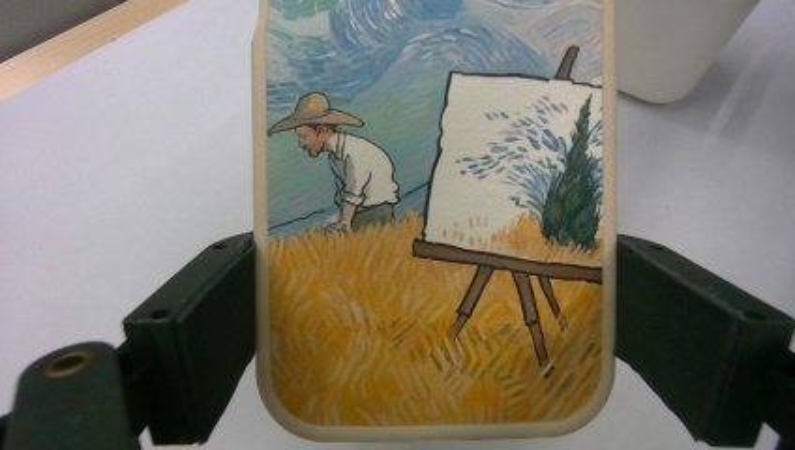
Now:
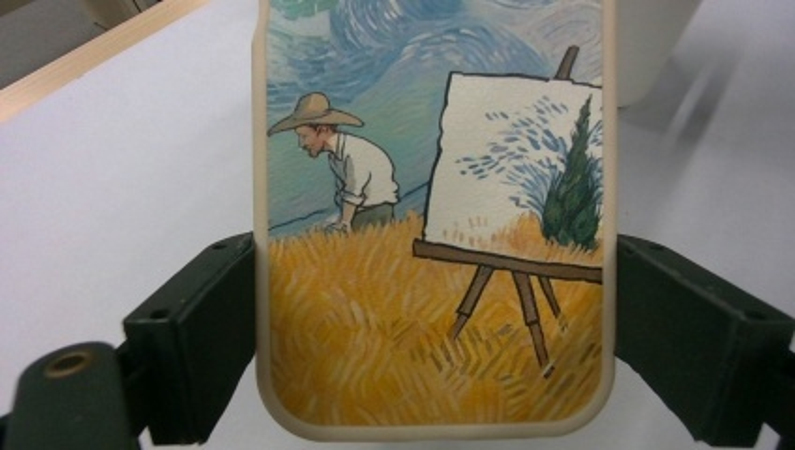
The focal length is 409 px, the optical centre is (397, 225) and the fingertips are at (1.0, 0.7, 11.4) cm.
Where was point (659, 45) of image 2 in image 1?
[702, 46]
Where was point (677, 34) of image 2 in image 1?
[729, 35]
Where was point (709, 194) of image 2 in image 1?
[751, 193]
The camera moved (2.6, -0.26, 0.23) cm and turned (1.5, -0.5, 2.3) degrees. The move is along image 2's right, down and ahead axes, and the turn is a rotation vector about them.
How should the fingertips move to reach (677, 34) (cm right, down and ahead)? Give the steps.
In image 1: (729, 35)
Lens distortion: small
Without the rotation = (729, 35) rotated by (-1.5, 0.5, -2.3) degrees = (723, 33)
Parallax in x = 723 - 677 = 46 px
Pixels from centre = 723 - 397 = 326 px
Depth = (focal length * move right - pixels from centre * move ahead) / parallax = (409 * 2.6 - 326 * 0.23) / 46 = (1063.4 - 74.98) / 46 = 988.42 / 46 = 21.5 cm
Right of the camera: about 15.0 cm
Down from the camera: about -10.1 cm
From the fingertips = (right, down, depth) - fingertips = (15.0, -10.1, 21.5) - (1.0, 0.7, 11.4) = (14.0, -10.8, 10.1) cm
Between the fingers? no
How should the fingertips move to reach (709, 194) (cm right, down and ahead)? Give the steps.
In image 1: (751, 193)
Lens distortion: small
Without the rotation = (751, 193) rotated by (-1.5, 0.5, -2.3) degrees = (755, 189)
Parallax in x = 755 - 709 = 46 px
Pixels from centre = 755 - 397 = 358 px
Depth = (focal length * move right - pixels from centre * move ahead) / parallax = (409 * 2.6 - 358 * 0.23) / 46 = (1063.4 - 82.34) / 46 = 981.06 / 46 = 21.3 cm
Right of the camera: about 16.5 cm
Down from the camera: about -1.7 cm
From the fingertips = (right, down, depth) - fingertips = (16.5, -1.7, 21.3) - (1.0, 0.7, 11.4) = (15.5, -2.4, 9.9) cm
Between the fingers? no
